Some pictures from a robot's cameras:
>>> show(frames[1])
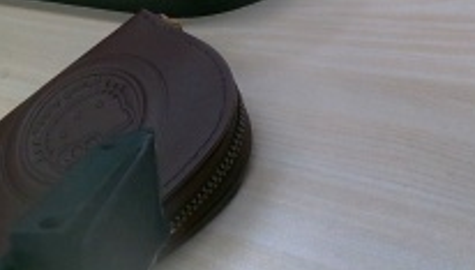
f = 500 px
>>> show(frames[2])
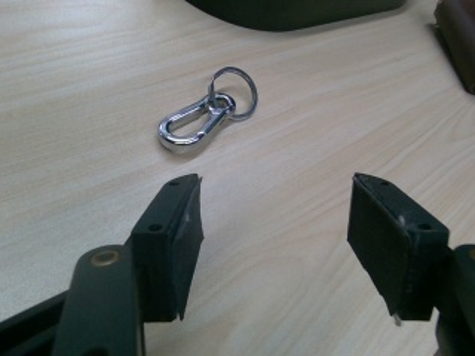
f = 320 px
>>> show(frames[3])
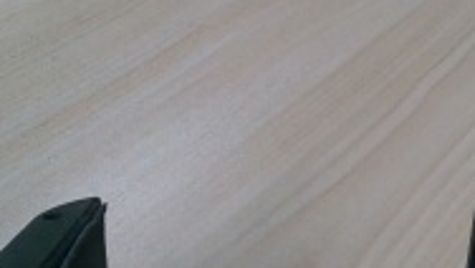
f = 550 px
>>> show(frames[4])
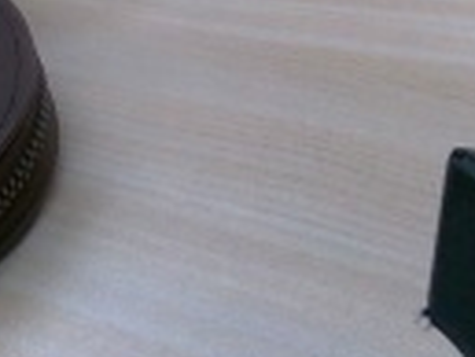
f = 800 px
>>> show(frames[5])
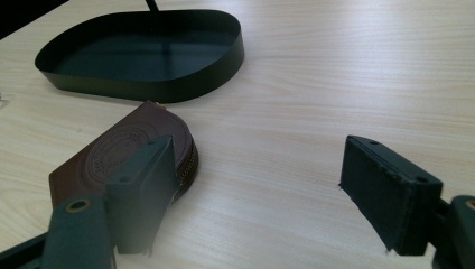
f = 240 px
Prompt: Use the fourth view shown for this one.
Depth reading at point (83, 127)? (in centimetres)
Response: 18.9

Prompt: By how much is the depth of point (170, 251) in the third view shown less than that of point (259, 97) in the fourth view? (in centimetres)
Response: 5.5

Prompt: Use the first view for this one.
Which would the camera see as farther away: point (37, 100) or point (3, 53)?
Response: point (3, 53)

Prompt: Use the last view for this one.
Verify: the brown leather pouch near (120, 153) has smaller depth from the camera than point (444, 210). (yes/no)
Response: No

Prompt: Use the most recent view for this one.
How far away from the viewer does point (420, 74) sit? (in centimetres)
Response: 22.4

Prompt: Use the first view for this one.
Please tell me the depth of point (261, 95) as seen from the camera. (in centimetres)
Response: 20.8

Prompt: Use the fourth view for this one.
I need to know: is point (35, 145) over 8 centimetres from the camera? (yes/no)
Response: Yes

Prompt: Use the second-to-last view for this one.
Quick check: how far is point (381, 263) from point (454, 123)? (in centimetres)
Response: 3.8

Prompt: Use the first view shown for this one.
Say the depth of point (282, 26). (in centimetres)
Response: 22.8

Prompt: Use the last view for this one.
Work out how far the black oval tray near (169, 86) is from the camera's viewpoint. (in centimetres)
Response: 24.1

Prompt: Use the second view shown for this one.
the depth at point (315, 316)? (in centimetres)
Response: 14.1

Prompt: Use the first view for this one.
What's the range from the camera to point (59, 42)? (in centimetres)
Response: 27.0

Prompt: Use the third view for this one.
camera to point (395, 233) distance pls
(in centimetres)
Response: 15.6

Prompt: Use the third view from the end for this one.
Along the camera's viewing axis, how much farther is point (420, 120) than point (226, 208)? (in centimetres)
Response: 3.6

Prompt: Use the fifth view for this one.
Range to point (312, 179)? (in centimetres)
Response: 17.6

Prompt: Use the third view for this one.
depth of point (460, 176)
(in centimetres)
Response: 17.4

